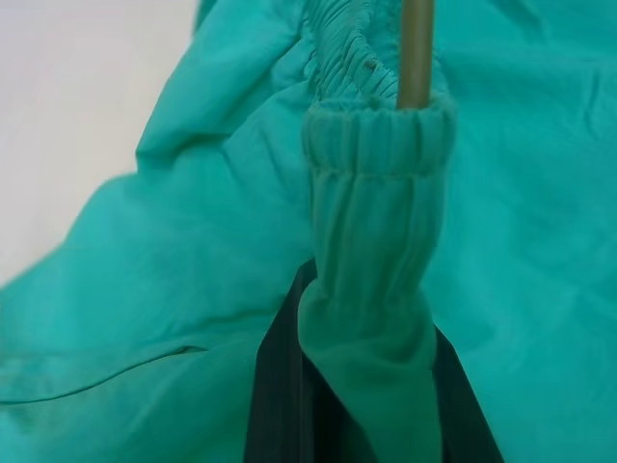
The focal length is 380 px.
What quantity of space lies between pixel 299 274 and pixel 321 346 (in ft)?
0.047

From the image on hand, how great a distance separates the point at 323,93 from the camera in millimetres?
97

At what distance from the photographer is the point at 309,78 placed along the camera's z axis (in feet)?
0.369

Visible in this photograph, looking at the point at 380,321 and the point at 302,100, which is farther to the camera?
the point at 302,100

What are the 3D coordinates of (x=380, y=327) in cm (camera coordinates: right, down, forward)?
(1.1, 1.5, 6.1)

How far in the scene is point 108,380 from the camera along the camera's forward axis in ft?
0.318

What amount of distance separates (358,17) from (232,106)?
0.047 m

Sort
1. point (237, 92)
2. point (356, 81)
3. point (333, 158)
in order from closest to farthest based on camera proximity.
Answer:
point (333, 158)
point (356, 81)
point (237, 92)

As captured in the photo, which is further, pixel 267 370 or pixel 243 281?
pixel 243 281

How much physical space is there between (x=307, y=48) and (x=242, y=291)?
75mm

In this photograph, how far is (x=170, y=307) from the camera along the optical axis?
103 mm

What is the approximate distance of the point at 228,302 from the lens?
0.098m

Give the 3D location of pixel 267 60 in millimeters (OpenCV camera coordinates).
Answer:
(-13, -54, 118)

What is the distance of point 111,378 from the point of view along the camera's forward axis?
9.7cm

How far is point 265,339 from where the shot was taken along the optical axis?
65 millimetres

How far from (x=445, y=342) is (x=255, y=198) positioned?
0.215 ft

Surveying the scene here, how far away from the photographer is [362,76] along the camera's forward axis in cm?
8.5

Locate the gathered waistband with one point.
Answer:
[371, 242]
